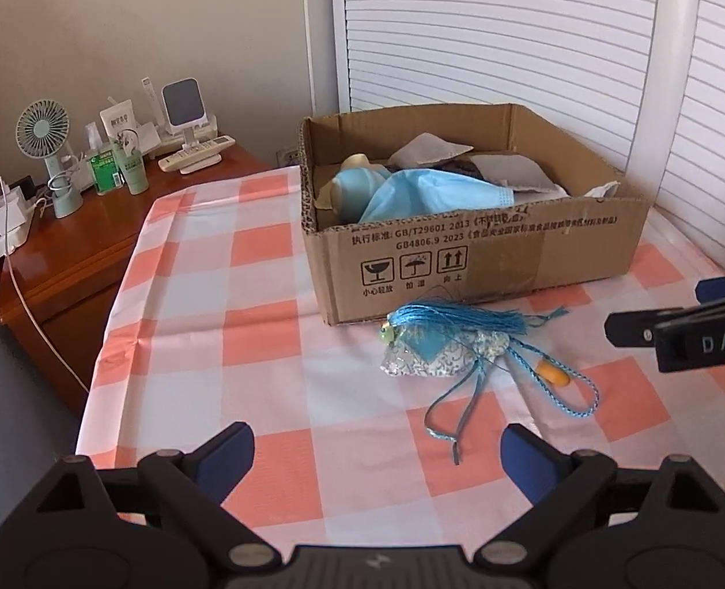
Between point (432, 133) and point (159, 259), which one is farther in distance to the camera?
point (432, 133)

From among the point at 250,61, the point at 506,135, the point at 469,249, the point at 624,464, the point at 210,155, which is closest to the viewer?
the point at 624,464

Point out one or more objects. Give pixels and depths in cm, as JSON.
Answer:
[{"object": "cardboard box", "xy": [475, 263], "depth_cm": 27.3}, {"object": "blue tasselled sachet", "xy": [441, 352], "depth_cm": 24.6}, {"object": "checked tablecloth", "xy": [199, 309], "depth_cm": 31.5}, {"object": "blue face mask", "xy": [429, 193], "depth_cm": 32.2}]

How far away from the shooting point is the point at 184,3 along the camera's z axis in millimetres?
691

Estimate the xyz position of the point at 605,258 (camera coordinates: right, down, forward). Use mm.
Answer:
(185, -30, 290)

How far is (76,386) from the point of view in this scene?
548mm

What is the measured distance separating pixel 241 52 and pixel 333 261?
32.47 inches

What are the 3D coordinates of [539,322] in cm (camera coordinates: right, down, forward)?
(12.4, 1.8, 28.3)

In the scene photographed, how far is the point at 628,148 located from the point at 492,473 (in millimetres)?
489

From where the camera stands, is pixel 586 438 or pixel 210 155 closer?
pixel 586 438

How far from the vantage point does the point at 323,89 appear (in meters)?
0.982

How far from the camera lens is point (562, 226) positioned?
0.264m

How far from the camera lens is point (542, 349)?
0.265 m

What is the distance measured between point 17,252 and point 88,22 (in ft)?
1.558

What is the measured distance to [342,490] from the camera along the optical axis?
0.674 ft

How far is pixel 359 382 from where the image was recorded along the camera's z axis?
25.8 centimetres

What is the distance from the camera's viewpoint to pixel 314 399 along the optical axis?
0.821ft

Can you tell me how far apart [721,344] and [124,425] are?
31.6 centimetres
